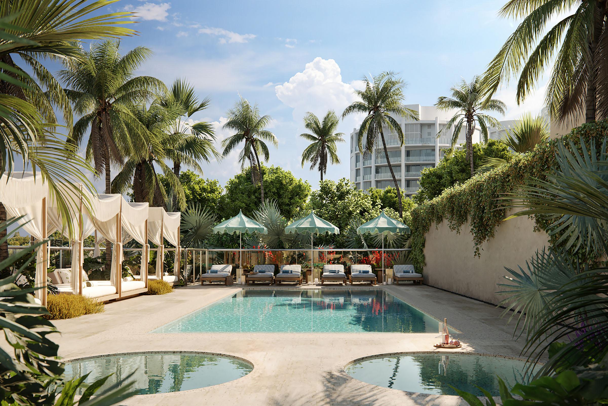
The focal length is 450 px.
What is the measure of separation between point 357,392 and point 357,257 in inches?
583

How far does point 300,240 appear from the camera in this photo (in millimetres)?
19906

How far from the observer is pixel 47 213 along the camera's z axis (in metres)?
9.88

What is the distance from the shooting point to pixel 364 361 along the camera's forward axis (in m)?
6.00

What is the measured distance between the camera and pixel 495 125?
86.4 ft

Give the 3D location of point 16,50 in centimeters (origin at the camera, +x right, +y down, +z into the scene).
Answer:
(-202, -107, 317)

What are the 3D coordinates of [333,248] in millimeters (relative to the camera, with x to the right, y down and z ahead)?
(1330, 2027, 20391)

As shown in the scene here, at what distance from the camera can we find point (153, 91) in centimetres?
1994

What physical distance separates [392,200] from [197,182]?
20.3 m

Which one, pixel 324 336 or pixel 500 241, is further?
pixel 500 241

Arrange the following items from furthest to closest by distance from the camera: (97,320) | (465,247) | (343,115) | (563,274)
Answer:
(343,115)
(465,247)
(97,320)
(563,274)

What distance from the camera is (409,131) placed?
209ft

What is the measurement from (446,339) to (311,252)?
1230 centimetres

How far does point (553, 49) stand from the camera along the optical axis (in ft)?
32.6

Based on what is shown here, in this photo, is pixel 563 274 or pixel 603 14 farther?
pixel 603 14

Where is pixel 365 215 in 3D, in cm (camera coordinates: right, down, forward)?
(369, 72, 2698)

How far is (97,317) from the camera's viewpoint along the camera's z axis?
31.7 feet

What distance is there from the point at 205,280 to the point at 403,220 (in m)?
8.83

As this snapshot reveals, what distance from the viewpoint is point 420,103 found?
210 feet

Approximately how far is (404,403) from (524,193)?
222 centimetres

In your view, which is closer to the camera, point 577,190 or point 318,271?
point 577,190

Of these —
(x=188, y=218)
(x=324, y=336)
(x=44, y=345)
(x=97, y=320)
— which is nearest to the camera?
(x=44, y=345)

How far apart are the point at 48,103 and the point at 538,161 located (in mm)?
11712
